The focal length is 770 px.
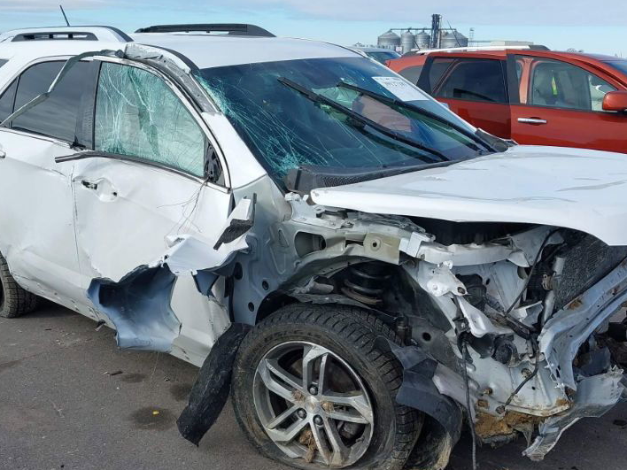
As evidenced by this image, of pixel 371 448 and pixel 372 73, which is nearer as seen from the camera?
pixel 371 448

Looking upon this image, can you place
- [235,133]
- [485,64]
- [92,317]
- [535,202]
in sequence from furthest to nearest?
[485,64], [92,317], [235,133], [535,202]

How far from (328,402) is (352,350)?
0.33m

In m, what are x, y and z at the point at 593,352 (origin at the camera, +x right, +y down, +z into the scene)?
(1.30, 0.55, 3.63)

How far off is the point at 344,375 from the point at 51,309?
2991mm

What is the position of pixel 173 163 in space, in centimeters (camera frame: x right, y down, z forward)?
(-68, -35, 374)

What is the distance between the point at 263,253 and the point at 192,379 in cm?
139

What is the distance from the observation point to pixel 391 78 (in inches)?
187

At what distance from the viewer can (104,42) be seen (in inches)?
173

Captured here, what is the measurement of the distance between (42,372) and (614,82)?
6.10 metres

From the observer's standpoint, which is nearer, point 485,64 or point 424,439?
point 424,439

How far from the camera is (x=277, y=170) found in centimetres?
348

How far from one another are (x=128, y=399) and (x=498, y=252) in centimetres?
223

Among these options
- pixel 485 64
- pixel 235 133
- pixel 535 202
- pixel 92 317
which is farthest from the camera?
pixel 485 64

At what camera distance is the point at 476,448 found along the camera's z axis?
3643 millimetres

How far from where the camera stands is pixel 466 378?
9.80ft

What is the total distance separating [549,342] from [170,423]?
1959mm

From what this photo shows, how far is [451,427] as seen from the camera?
2.96 meters

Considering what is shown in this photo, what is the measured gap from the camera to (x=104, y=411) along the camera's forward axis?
400cm

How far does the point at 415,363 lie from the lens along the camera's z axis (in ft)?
9.68

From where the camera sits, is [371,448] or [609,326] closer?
[371,448]

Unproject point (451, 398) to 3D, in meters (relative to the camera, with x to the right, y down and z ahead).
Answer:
(0.53, 0.63, 2.97)

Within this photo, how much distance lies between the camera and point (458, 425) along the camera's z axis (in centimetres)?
299
